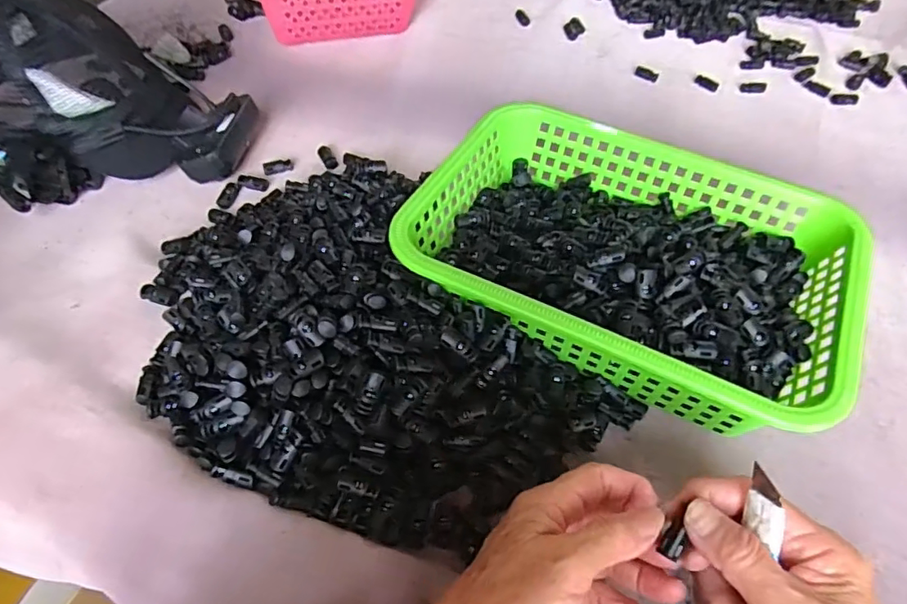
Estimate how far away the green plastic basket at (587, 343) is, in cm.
41.9
